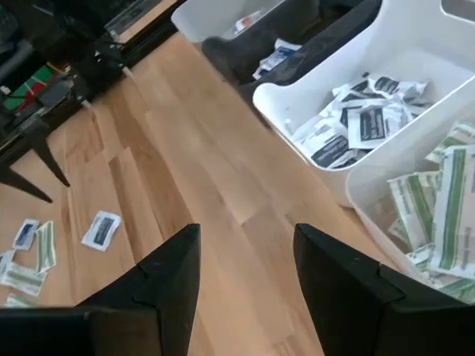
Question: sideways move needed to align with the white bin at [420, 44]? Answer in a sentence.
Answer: Compared with the fingertips, the white bin at [420, 44] sits off to the side by 0.199 m to the right.

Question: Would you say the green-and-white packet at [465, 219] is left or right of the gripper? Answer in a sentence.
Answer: Measured against the claw, the green-and-white packet at [465, 219] lies right.

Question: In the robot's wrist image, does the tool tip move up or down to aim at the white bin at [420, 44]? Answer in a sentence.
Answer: For the jaws to point directly at the white bin at [420, 44], the camera frame direction is up.

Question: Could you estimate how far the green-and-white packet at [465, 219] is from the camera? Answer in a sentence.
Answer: The camera is separated from the green-and-white packet at [465, 219] by 0.210 m.

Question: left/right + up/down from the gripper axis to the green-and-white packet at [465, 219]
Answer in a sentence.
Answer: The alignment correction needed for the green-and-white packet at [465, 219] in the gripper's frame is 0.150 m to the right and 0.043 m down.

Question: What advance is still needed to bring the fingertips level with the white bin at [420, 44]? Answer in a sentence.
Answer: To be level with the white bin at [420, 44], the gripper must still advance 0.270 m.

